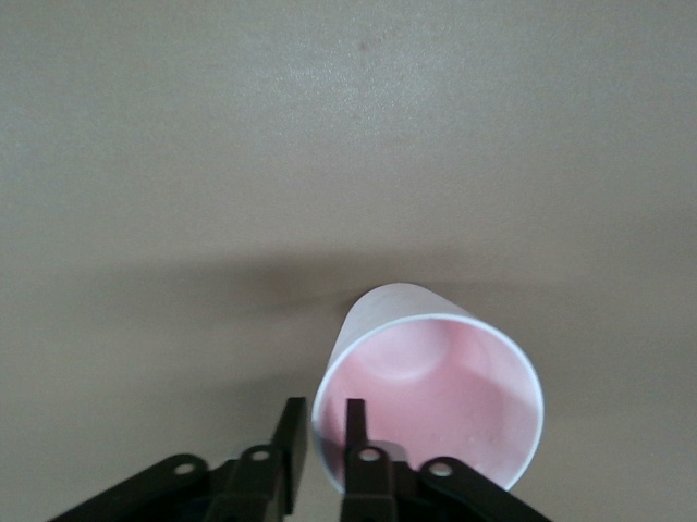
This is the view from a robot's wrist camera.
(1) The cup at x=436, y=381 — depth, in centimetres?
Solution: Depth: 20.2cm.
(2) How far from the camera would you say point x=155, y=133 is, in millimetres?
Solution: 188mm, roughly.
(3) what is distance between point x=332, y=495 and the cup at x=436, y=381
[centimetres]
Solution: Approximately 9.2cm.
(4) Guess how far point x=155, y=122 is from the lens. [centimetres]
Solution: Point x=155, y=122 sits about 18.7cm away.
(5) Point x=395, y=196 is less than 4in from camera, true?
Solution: no
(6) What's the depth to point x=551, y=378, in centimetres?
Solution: Around 22.3cm.
